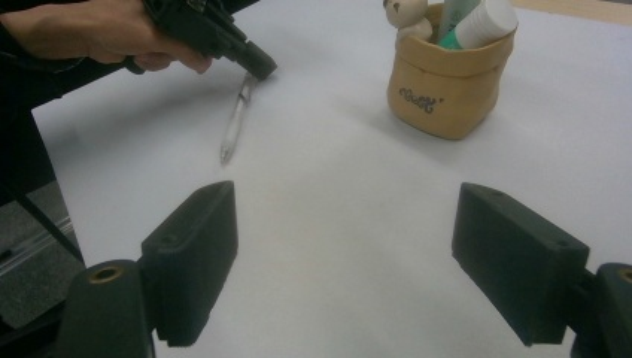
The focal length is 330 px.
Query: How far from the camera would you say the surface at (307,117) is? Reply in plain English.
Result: Looks like 12.2 in.
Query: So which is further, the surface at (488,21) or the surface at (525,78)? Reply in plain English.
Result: I'd go with the surface at (525,78).
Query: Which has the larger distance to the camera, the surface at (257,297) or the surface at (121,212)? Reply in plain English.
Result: It's the surface at (121,212).
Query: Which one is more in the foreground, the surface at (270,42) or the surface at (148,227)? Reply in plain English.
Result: The surface at (148,227) is the nearer one.
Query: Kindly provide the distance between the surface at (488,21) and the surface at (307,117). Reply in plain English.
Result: 6.5 in
